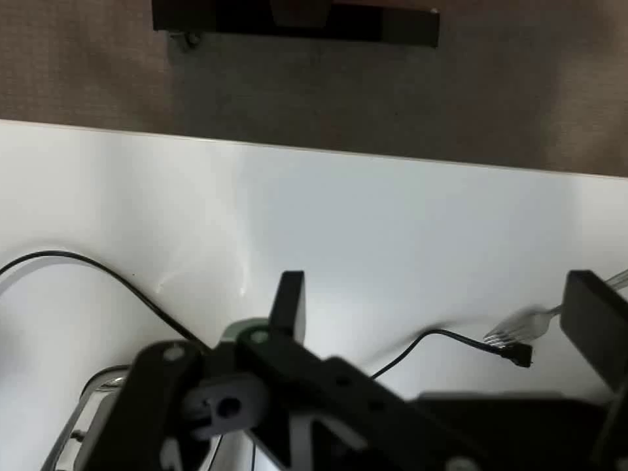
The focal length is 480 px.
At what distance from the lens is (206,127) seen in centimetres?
124.5

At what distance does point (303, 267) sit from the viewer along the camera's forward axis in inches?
19.89

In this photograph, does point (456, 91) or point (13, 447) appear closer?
point (13, 447)

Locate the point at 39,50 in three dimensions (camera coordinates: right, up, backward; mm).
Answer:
(-653, 442, -1194)

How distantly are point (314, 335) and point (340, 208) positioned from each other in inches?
5.64

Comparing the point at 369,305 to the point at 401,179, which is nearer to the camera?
the point at 401,179

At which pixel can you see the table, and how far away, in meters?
[381, 215], 0.495 meters

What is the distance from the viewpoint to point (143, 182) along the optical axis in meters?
0.48

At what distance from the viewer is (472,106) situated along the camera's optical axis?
1.25 m

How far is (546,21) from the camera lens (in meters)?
1.21

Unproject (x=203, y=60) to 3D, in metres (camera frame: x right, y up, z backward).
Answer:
(-0.270, 0.432, -1.207)

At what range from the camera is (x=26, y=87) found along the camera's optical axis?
1212 mm

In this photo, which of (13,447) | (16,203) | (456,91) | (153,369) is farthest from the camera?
(456,91)

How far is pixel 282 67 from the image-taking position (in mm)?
1216

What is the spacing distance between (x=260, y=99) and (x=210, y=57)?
15.3cm

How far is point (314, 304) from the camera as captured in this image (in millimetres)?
516

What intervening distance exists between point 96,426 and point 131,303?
4.86 inches

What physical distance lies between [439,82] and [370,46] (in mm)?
203
